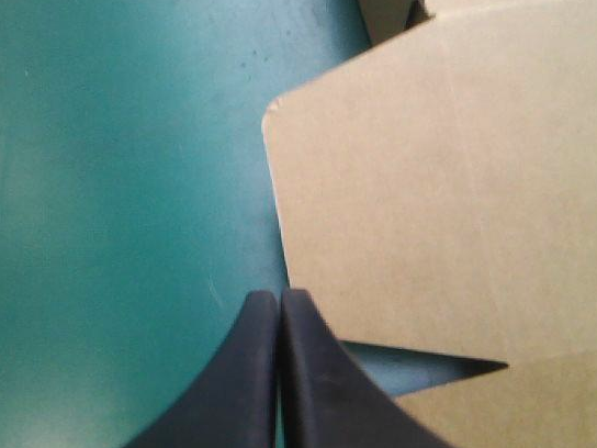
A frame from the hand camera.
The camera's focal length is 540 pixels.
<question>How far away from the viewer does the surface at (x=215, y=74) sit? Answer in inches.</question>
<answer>14.6 in</answer>
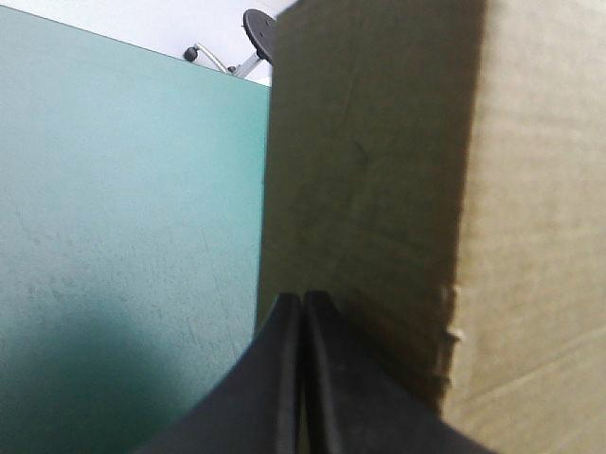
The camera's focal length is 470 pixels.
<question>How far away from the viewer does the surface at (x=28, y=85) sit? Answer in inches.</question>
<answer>19.1 in</answer>
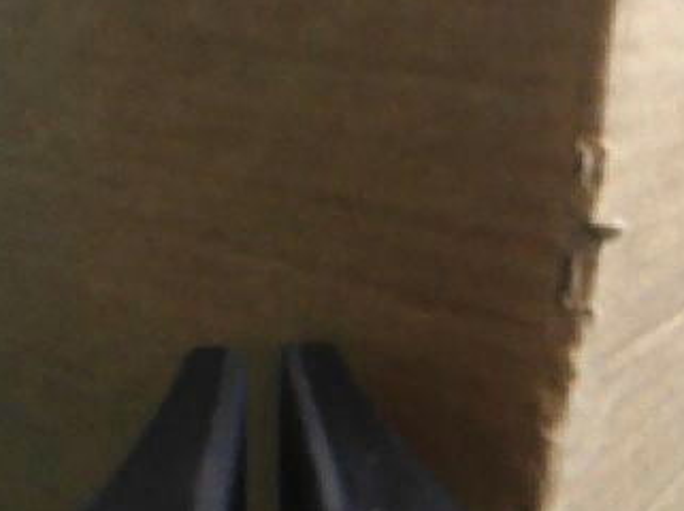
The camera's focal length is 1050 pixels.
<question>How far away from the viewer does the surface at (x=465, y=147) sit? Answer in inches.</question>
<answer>4.3 in</answer>
